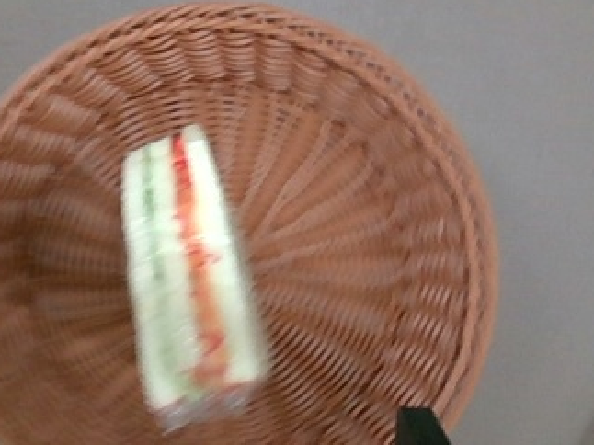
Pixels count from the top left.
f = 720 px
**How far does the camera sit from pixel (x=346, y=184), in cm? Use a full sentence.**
Pixel (x=346, y=184) appears at a camera distance of 41.2 cm.

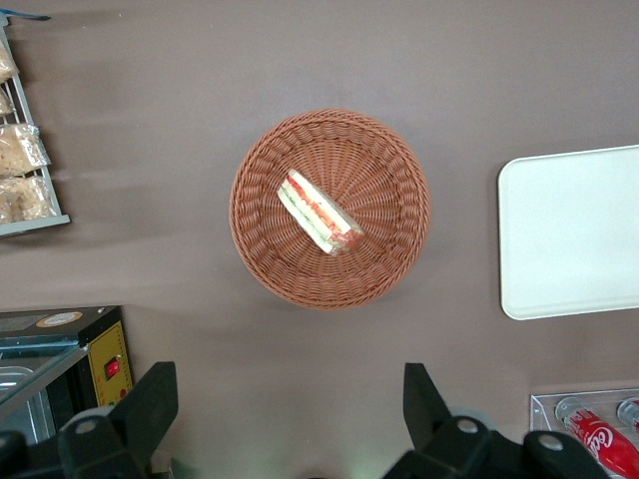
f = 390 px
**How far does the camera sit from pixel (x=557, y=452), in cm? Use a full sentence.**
Pixel (x=557, y=452) appears at a camera distance of 9.1 cm.

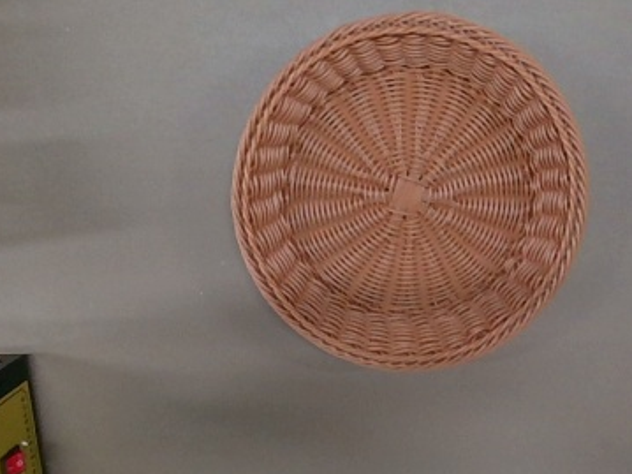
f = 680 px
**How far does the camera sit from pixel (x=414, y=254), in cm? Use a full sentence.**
Pixel (x=414, y=254) appears at a camera distance of 61.0 cm.

